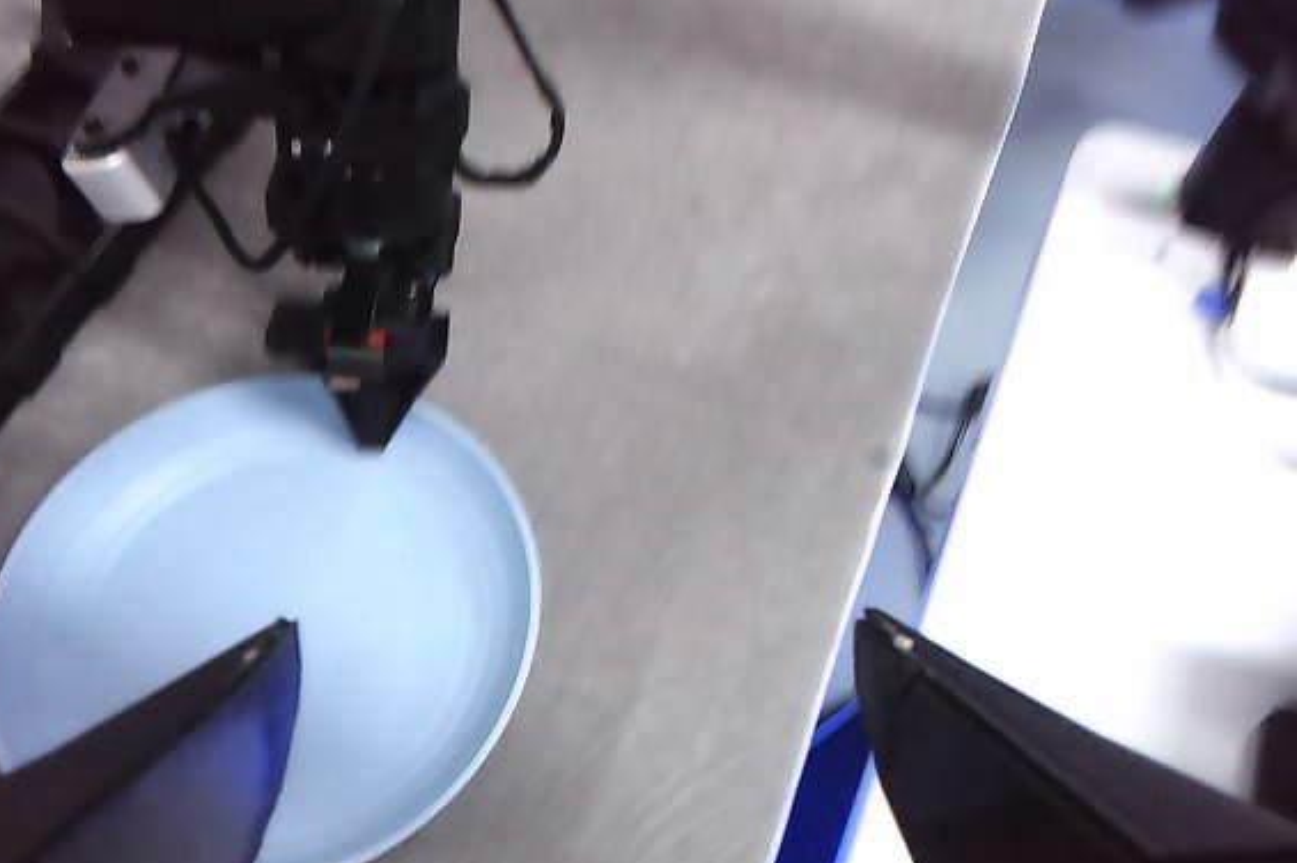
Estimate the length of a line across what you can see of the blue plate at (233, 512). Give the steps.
Real size ≈ 19.9 cm
Opposite edges: (46, 498), (497, 734)
Size in the image = sqrt((497 - 46)^2 + (734 - 498)^2) = 509 px
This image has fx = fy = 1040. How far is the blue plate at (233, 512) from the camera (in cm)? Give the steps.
Depth = focal length * real size / size in the image = 1040 * 19.9 / 509 = 40.7 cm
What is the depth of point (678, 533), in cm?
42.7
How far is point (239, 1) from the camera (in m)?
0.305
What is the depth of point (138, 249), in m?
0.494
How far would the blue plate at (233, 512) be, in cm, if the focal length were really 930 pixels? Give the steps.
Depth = focal length * real size / size in the image = 930 * 19.9 / 509 = 36.4 cm
